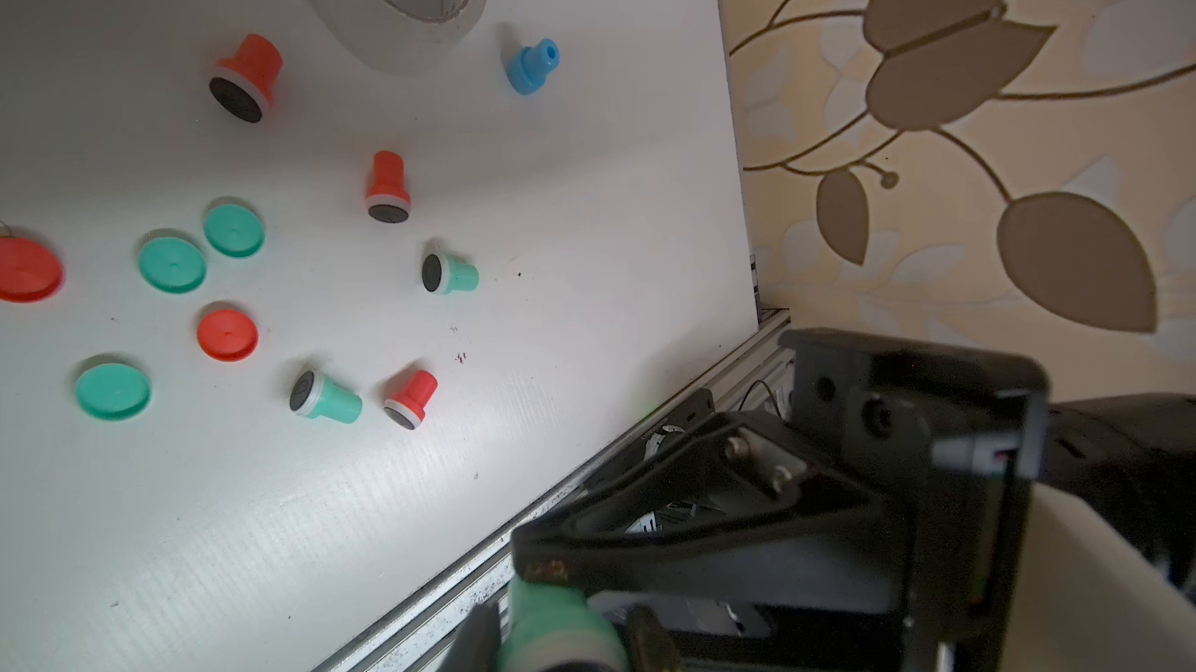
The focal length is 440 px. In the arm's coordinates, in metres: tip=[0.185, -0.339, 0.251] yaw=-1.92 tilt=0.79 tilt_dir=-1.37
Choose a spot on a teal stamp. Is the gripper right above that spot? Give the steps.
Teal stamp: at (552, 640)
Where the gripper would land: (317, 438)
Offset right in the picture ~ -0.013 m, ignoring height (the point only appears right of the landing spot because of the viewpoint)
Offset up in the picture ~ 0.010 m, ignoring height (the point only appears below the landing spot because of the viewpoint)
Picture right, in the arm's axes = (cos(yaw), sin(yaw)) = (cos(-1.92), sin(-1.92)) = (-0.342, -0.940)
Picture up, in the arm's axes = (-sin(yaw), cos(yaw)) = (0.940, -0.342)
Move = offset right * picture right + offset up * picture up = -0.013 * (-0.342, -0.940) + 0.010 * (0.940, -0.342) = (0.014, 0.009) m
New position = tip + move = (0.185, -0.339) + (0.014, 0.009) = (0.199, -0.330) m
Distance to move = sqrt(0.014**2 + 0.009**2) = 0.017 m
Lined up (within 0.02 m)? 0.017 < 0.02, so yes
